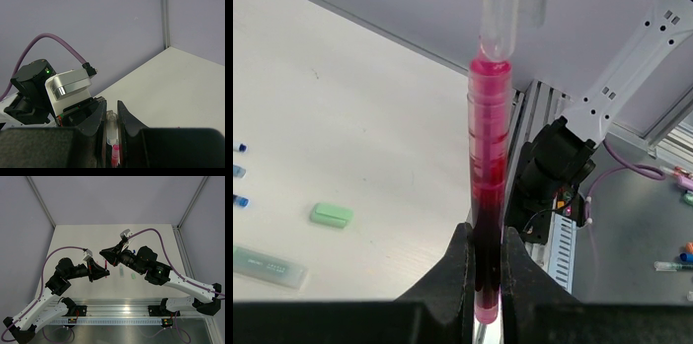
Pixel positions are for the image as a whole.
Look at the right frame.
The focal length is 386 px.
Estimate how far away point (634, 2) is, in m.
0.686
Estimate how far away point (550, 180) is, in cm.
56.3
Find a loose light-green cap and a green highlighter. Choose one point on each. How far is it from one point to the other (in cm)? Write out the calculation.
Loose light-green cap: at (332, 214), depth ≈ 45.4 cm
Green highlighter: at (255, 264), depth ≈ 39.6 cm
Offset in the image plane ≈ 7.4 cm
Depth offset = 45.4 − 39.6 = 5.8 cm
Distance = √(offset in the image plane² + depth offset²) = √(7.4² + 5.8²) = 9.4 cm
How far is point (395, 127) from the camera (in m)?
0.594
